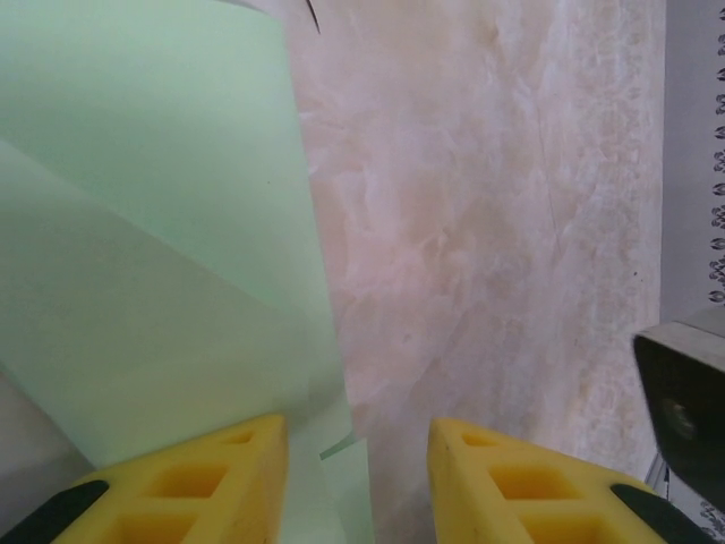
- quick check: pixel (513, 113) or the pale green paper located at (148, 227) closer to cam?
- The pale green paper located at (148, 227) is closer to the camera.
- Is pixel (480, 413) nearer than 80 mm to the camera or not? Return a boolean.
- False
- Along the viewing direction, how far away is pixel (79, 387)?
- It's 7.0 cm away.
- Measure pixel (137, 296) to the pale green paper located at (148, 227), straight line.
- Best guess: 1.2 cm.
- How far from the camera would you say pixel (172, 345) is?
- Estimated at 8.1 cm.
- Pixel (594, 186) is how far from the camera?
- It's about 27.5 cm away.
